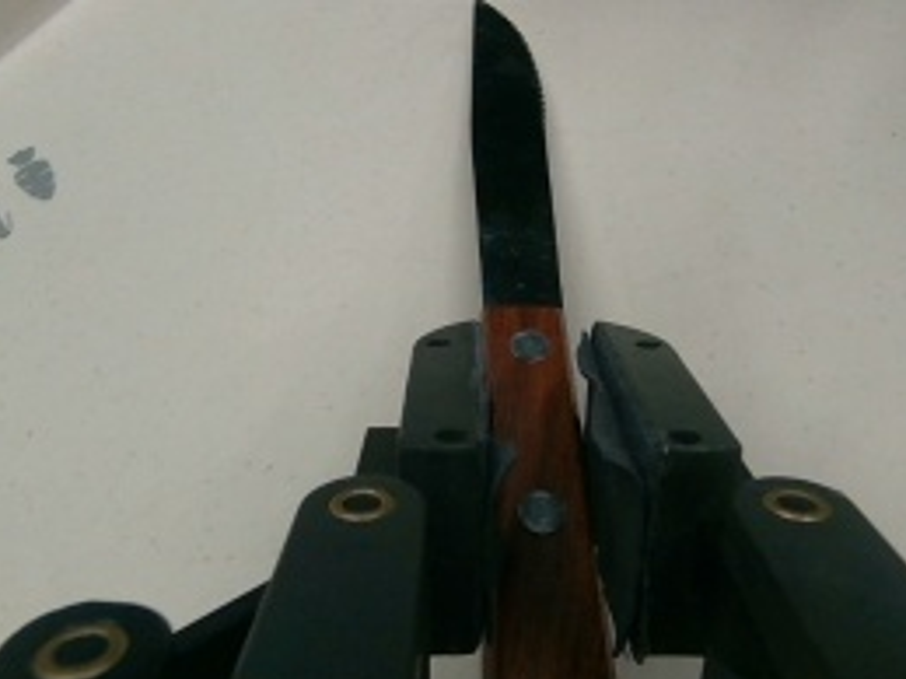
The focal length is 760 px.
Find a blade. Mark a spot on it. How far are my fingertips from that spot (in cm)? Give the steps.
Where the fingertips would meet: at (555, 463), depth ≈ 11.2 cm
Blade: at (508, 148), depth ≈ 14.7 cm
Forward = object depth − fingertip depth = 14.7 − 11.2 = 3.5 cm
Right of the fingertips ≈ -0.6 cm
Down from the fingertips ≈ -5.9 cm
Straight-line distance = √(forward² + right² + down²) = √(3.5² + (-0.6)² + (-5.9)²) = 6.9 cm
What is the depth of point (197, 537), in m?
0.122
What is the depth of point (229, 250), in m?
0.152
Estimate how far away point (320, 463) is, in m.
0.126
